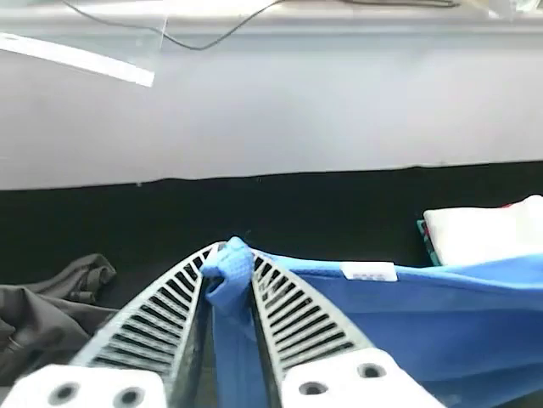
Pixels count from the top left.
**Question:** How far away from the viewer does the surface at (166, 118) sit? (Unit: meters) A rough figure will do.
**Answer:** About 0.56 meters from the camera.

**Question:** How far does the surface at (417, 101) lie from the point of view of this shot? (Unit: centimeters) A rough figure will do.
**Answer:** I'd say 58 centimeters.

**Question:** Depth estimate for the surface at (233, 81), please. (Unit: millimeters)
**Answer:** Roughly 532 millimeters.

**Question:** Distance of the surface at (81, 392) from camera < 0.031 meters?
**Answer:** Nope

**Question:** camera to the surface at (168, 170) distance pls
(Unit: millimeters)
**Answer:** 632 millimeters, roughly.

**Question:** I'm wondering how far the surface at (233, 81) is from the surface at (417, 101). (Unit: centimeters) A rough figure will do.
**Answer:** Somewhere around 27 centimeters.

